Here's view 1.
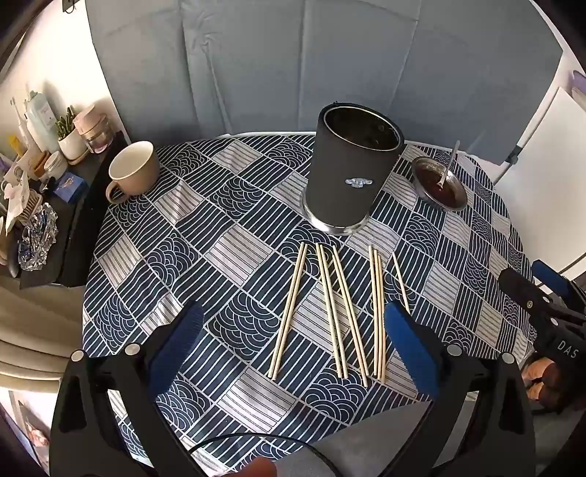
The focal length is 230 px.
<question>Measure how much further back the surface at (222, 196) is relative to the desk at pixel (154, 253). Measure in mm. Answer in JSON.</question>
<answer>{"answer_mm": 58}</answer>
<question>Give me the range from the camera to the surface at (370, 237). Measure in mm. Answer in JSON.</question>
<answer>{"answer_mm": 356}</answer>
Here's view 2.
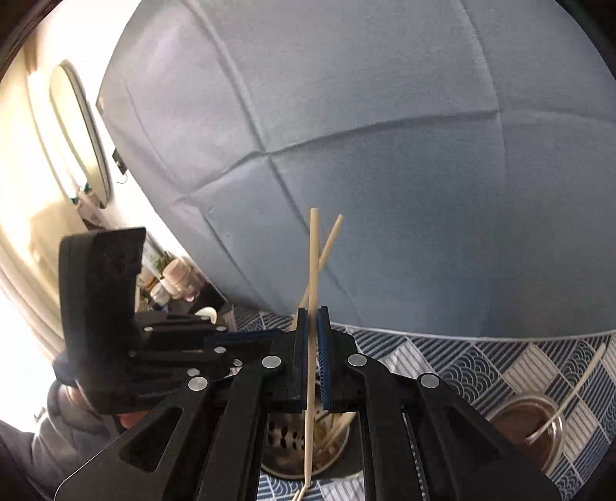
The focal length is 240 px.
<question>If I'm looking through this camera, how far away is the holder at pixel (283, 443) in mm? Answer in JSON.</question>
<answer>{"answer_mm": 211}</answer>
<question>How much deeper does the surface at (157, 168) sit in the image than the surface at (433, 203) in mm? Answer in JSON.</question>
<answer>{"answer_mm": 152}</answer>
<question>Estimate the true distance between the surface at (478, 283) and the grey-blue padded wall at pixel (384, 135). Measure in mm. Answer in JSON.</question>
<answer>{"answer_mm": 186}</answer>
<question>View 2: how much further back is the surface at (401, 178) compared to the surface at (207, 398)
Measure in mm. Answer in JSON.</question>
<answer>{"answer_mm": 117}</answer>
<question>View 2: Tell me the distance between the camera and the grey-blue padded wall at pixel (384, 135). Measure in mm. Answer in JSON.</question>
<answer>{"answer_mm": 159}</answer>
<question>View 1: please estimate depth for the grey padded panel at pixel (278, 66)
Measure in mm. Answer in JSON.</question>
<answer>{"answer_mm": 318}</answer>
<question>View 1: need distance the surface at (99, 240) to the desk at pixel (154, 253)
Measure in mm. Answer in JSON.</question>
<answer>{"answer_mm": 139}</answer>
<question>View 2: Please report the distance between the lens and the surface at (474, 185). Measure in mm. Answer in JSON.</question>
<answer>{"answer_mm": 149}</answer>
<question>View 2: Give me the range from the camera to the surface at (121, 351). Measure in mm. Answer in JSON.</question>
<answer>{"answer_mm": 107}</answer>
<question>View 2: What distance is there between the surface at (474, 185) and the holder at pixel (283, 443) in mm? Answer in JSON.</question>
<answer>{"answer_mm": 325}</answer>
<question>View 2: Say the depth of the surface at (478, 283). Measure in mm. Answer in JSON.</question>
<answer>{"answer_mm": 210}</answer>
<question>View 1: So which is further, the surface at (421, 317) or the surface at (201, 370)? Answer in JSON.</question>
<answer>{"answer": "surface at (421, 317)"}</answer>
